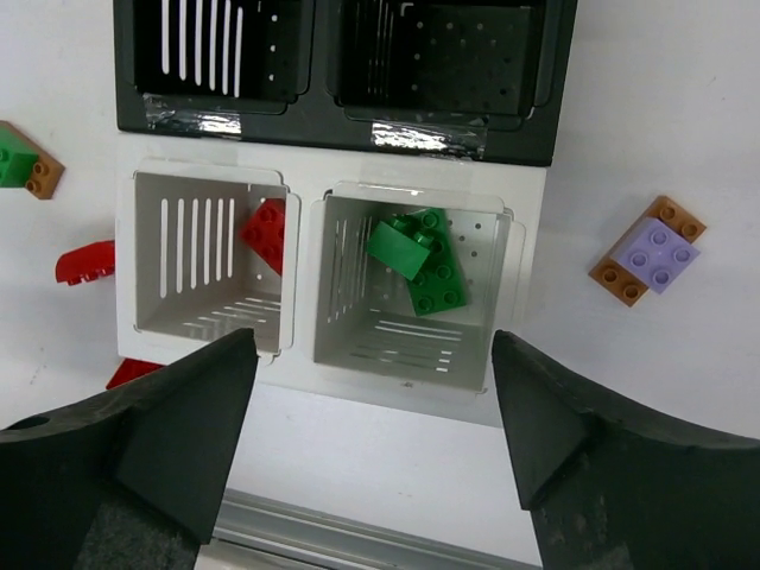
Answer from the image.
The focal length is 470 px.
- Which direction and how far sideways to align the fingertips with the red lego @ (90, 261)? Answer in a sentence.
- The lateral shift required before the jaws line up with the red lego @ (90, 261) is 21.3 cm to the left.
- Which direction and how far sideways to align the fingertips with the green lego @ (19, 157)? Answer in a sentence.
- The lateral shift required before the jaws line up with the green lego @ (19, 157) is 27.1 cm to the left.
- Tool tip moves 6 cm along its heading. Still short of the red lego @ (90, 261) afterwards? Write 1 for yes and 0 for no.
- 1
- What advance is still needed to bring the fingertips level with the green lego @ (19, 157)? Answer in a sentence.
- Counting only the direction the gripper points, the green lego @ (19, 157) is ahead of the jaw tips by 20.8 cm.
